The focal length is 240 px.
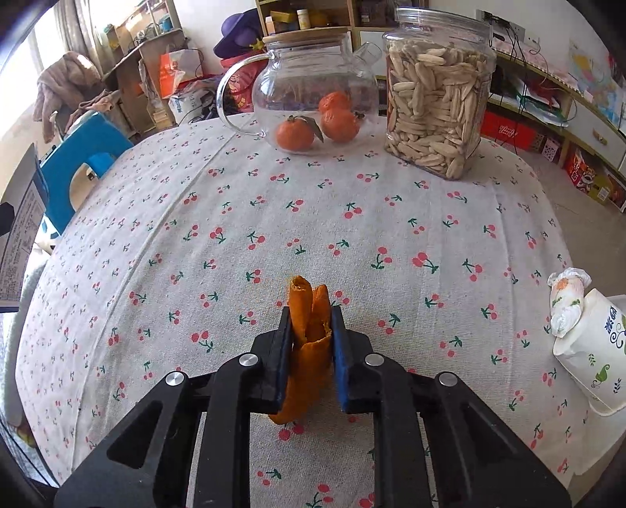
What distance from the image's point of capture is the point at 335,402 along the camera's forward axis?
0.109m

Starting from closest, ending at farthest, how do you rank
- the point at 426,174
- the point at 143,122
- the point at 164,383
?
the point at 164,383, the point at 426,174, the point at 143,122

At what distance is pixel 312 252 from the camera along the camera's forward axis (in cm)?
16.5

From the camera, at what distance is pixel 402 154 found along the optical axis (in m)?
0.206

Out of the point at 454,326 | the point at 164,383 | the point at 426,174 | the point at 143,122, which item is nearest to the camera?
the point at 164,383

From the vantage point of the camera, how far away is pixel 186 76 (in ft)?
3.365

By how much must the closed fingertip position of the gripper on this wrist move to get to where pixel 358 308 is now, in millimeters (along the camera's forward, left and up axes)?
(9, -25, 5)

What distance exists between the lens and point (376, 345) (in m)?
0.124

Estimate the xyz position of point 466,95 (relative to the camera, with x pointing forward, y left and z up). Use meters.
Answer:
(0.123, -0.115, 0.120)

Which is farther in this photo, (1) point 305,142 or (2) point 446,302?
(1) point 305,142

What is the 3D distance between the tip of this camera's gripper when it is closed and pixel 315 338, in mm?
27

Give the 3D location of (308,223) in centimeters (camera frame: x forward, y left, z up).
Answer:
(17.9, 0.4, 2.4)

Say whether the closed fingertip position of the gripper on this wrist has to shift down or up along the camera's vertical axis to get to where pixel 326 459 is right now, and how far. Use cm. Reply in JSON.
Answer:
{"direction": "down", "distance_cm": 6.9}

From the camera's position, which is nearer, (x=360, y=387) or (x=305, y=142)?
(x=360, y=387)

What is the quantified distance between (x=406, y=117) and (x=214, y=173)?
200 mm

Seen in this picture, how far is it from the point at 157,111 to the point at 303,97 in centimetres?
180.5

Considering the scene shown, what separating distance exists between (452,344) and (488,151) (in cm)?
23.0

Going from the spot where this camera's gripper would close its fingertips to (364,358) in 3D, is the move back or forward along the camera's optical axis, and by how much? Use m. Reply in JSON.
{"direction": "back", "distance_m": 0.052}

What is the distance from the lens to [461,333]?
0.117 metres

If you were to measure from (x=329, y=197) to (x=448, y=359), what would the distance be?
0.480 ft

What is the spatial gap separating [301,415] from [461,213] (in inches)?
7.06

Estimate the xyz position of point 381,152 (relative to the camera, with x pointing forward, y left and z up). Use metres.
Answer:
(0.218, -0.068, 0.102)

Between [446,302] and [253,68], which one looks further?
[253,68]

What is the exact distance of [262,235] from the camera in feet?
0.589

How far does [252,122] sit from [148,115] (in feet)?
6.417

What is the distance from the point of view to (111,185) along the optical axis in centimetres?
29.4

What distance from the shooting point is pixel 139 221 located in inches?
8.41
